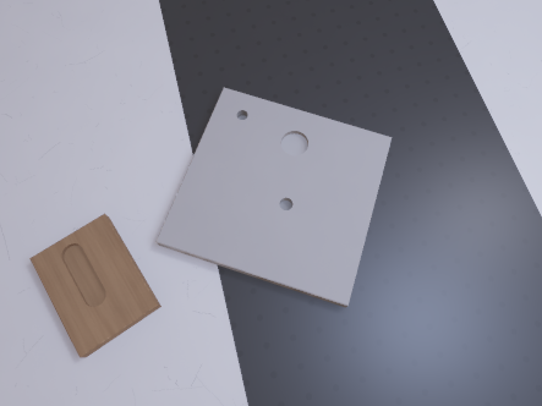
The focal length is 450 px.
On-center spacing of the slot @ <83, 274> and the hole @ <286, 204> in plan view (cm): 12cm
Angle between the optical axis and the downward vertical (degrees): 18 degrees
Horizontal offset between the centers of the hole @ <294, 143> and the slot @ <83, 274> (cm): 14cm
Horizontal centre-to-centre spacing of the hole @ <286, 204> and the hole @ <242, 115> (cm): 7cm
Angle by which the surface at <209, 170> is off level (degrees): 0 degrees
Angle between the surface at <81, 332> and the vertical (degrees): 90 degrees
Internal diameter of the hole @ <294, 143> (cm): 2cm
